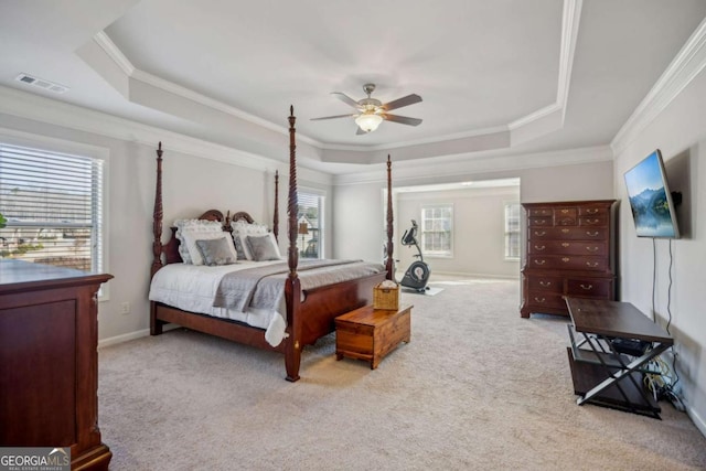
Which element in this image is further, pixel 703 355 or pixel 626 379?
pixel 626 379

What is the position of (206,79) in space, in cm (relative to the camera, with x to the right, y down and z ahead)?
(-145, -155, 339)

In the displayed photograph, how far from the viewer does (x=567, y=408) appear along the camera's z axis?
7.82ft

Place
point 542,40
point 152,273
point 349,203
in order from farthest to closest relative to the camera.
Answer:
point 349,203 → point 152,273 → point 542,40

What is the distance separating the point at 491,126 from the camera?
4.91m

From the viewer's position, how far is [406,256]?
32.8 feet

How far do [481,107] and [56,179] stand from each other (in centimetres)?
468

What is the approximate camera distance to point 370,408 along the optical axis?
7.82 ft

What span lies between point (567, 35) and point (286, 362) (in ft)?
10.9

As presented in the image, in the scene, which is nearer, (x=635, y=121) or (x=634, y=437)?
(x=634, y=437)

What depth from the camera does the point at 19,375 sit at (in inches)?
55.9

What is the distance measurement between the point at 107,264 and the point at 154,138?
1569 millimetres

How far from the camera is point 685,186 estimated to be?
7.95 ft

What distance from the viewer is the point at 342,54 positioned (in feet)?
9.53

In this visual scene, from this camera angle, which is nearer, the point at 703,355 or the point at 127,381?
the point at 703,355

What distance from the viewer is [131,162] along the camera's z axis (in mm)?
3928

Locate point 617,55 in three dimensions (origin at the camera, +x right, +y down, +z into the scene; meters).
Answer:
(1.83, -1.24, 2.36)

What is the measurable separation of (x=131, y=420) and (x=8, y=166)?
8.61 feet

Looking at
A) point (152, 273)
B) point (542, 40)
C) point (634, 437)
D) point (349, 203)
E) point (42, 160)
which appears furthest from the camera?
point (349, 203)

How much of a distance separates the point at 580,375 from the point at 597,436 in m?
0.84

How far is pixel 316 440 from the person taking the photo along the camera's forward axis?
79.6 inches

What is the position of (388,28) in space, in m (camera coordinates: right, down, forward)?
(0.27, -1.54, 2.53)

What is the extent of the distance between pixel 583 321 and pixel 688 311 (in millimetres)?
648
